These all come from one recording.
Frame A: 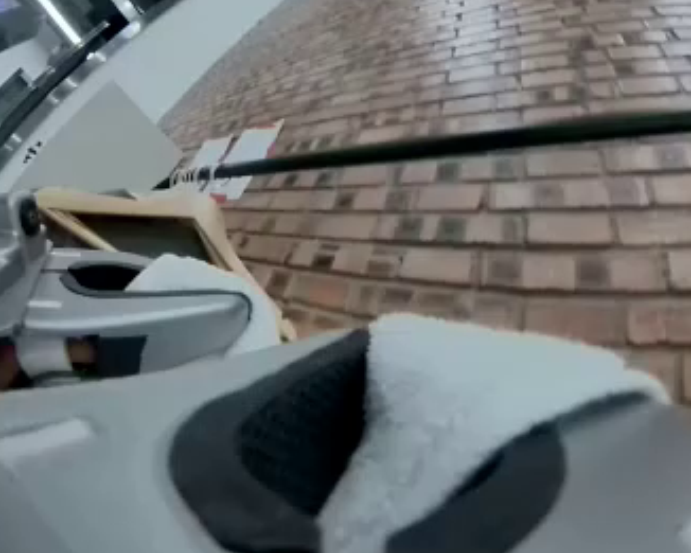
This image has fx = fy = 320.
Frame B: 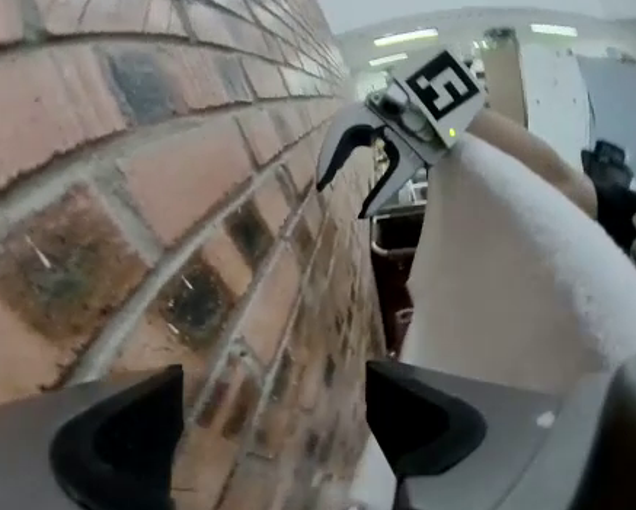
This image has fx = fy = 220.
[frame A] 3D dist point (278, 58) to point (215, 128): 49.9 centimetres
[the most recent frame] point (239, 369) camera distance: 13.0 centimetres
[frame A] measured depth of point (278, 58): 126.6 centimetres
